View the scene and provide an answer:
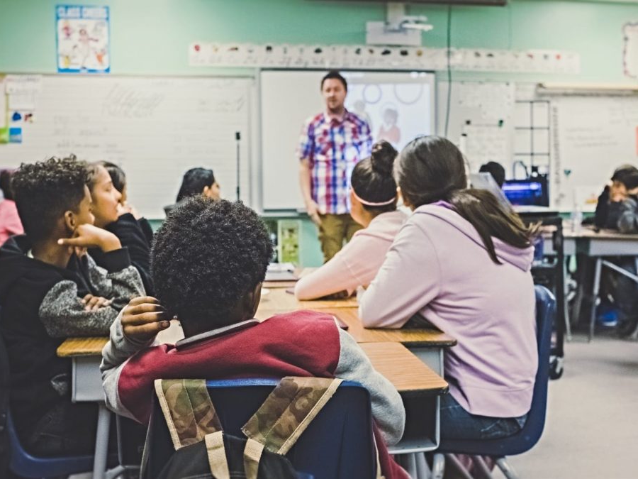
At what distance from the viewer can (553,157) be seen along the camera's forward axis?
6530 mm

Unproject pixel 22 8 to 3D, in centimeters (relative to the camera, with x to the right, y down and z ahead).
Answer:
(-227, -176, 584)

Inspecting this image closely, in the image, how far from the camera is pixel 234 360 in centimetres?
109

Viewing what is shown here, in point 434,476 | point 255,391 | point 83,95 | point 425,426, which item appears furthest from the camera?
point 83,95

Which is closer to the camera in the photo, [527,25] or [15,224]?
[15,224]

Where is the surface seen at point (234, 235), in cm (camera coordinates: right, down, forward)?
(-13, -1, 115)

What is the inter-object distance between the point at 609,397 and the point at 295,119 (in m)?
3.23

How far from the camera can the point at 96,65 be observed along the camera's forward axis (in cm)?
586

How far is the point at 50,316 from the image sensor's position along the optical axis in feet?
6.23

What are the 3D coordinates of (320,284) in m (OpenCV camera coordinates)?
(0.01, 0.15, 2.50)

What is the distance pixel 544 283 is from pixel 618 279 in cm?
132

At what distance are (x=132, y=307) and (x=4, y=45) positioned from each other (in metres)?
5.26

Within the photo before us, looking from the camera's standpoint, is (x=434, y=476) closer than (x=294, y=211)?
Yes

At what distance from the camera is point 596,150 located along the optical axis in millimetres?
6584

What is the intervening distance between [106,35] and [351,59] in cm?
192

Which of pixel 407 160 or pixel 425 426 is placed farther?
pixel 407 160

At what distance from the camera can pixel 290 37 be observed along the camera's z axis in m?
6.06

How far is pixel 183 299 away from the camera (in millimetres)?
1155

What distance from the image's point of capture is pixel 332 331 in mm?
1156

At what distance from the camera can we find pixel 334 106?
5.23m

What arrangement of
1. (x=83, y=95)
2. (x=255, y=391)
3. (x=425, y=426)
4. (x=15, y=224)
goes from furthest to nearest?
(x=83, y=95), (x=15, y=224), (x=425, y=426), (x=255, y=391)

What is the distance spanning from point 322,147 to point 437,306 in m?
3.50

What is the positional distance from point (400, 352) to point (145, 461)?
802mm
